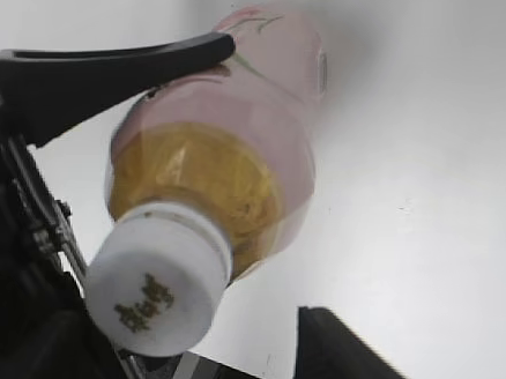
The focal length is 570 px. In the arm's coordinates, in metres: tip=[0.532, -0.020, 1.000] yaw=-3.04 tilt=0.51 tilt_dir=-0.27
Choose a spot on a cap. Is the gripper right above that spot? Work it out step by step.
Cap: pixel (157, 294)
Going straight down, the gripper lands at: (190, 349)
Error right in the image ≈ -0.004 m
Error up in the image ≈ 0.014 m
Image right, in the arm's axes = (cos(yaw), sin(yaw)) = (cos(-3.04), sin(-3.04)) = (-0.995, -0.101)
Image up, in the arm's axes = (-sin(yaw), cos(yaw)) = (0.101, -0.995)
Move = error right · image right + error up · image up = -0.004 · (-0.995, -0.101) + 0.014 · (0.101, -0.995) = (0.005, -0.014) m
New position = tip + move = (0.532, -0.020) + (0.005, -0.014) = (0.537, -0.034) m
Distance to move = √(0.005² + (-0.014)²) = 0.015 m
Lined up (within 0.02 m)? 0.015 < 0.02, so yes
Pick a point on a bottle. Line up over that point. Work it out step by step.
Bottle: pixel (223, 148)
Going straight down, the gripper lands at: (190, 349)
Error right in the image ≈ -0.004 m
Error up in the image ≈ 0.040 m
Image right, in the arm's axes = (cos(yaw), sin(yaw)) = (cos(-3.04), sin(-3.04)) = (-0.995, -0.101)
Image up, in the arm's axes = (-sin(yaw), cos(yaw)) = (0.101, -0.995)
Move = error right · image right + error up · image up = -0.004 · (-0.995, -0.101) + 0.040 · (0.101, -0.995) = (0.008, -0.039) m
New position = tip + move = (0.532, -0.020) + (0.008, -0.039) = (0.540, -0.059) m
Distance to move = √(0.008² + (-0.039)²) = 0.040 m
Already lined up (within 0.02 m)? 0.040 ≥ 0.02, so no
